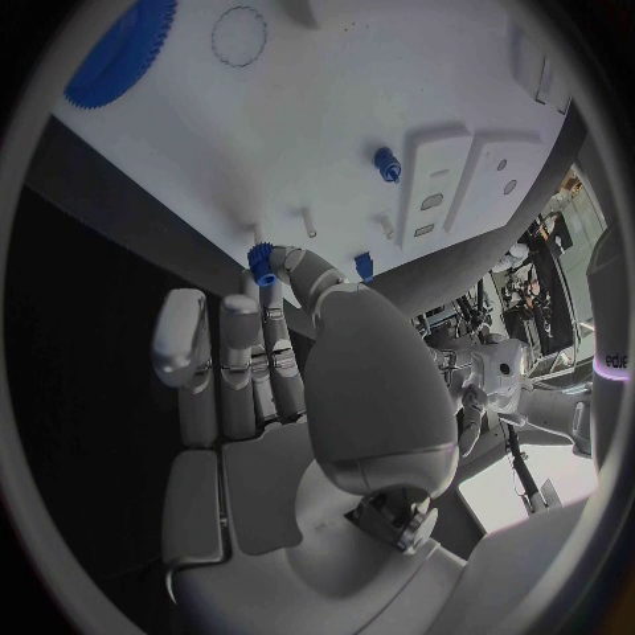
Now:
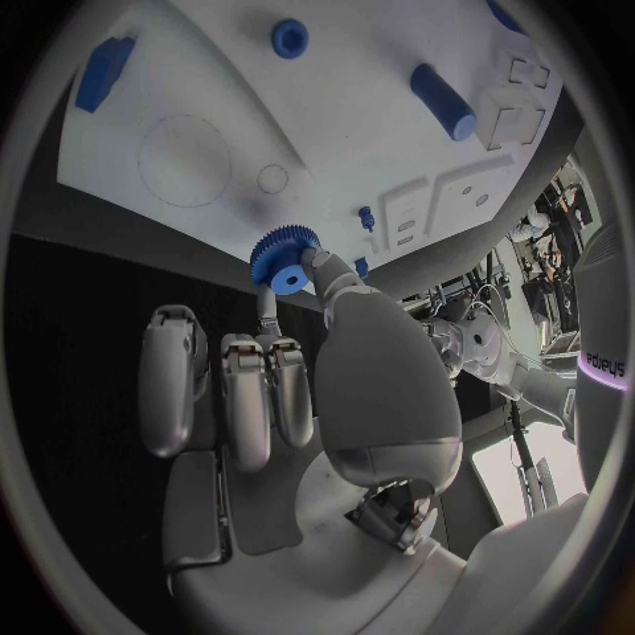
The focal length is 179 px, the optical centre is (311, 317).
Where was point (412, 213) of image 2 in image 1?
[443, 180]
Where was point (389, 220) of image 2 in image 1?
[415, 183]
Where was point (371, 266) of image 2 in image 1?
[376, 269]
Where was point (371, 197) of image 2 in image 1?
[396, 133]
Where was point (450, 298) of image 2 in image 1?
[433, 328]
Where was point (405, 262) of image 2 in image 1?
[410, 273]
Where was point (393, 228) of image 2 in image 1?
[416, 202]
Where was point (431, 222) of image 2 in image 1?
[457, 208]
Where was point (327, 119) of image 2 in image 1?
out of view
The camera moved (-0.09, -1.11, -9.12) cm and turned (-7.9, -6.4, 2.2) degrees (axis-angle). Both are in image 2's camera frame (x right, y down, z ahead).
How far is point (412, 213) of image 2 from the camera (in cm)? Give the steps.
Match in image 1: (443, 180)
Lens distortion: too large to triangulate
Estimated depth ≈ 17.0 cm
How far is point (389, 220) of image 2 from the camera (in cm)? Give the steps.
Match in image 1: (415, 183)
Lens distortion: too large to triangulate
Estimated depth ≈ 17.7 cm
